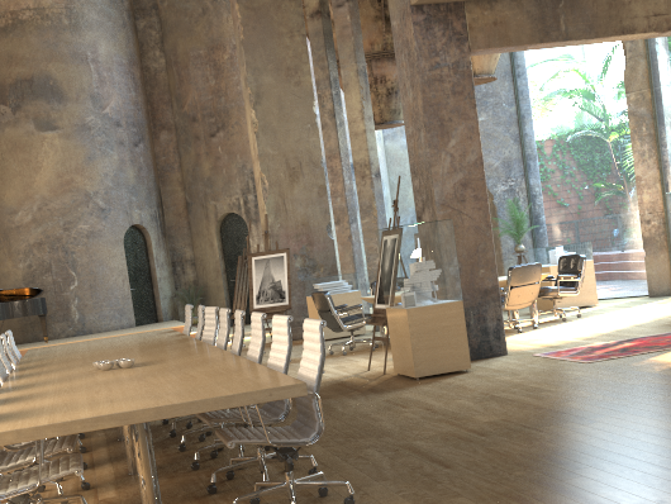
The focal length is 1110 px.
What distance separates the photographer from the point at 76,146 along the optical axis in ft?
80.1

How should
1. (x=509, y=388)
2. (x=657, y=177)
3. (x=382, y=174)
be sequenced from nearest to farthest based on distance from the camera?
(x=509, y=388) < (x=657, y=177) < (x=382, y=174)

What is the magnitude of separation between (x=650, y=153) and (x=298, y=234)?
5802 millimetres

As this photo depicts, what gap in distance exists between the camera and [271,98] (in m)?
18.8

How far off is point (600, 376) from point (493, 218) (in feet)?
32.3

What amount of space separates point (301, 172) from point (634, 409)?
38.4 feet

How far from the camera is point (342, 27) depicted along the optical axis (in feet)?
59.9

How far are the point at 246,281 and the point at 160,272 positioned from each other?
713cm

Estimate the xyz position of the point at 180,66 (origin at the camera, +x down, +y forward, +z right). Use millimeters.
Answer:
(-4279, 26239, -3601)

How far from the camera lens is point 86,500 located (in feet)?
23.2

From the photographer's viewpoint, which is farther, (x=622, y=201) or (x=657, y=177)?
(x=622, y=201)

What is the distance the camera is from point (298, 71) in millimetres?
18879

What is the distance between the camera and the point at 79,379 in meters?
7.38

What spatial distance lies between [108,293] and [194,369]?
711 inches

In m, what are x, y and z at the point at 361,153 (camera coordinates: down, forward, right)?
(-1.58, 18.24, 0.42)

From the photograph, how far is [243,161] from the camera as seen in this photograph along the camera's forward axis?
25490mm

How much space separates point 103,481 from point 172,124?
19768mm

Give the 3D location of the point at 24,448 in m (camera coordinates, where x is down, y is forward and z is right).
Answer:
(1.25, 7.01, -1.98)

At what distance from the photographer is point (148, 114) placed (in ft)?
87.1

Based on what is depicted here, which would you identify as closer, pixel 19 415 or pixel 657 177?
pixel 19 415

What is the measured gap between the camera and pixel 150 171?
85.4ft

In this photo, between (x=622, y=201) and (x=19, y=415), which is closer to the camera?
(x=19, y=415)

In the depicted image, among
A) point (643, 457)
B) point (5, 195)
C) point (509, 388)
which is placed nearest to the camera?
point (643, 457)
